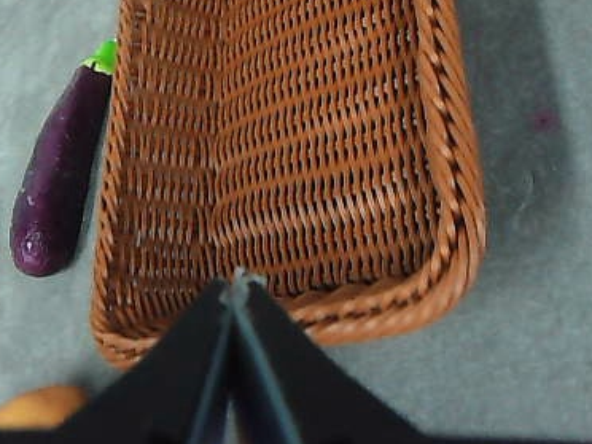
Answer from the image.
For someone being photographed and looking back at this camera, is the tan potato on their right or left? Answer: Right
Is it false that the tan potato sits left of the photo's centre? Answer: No
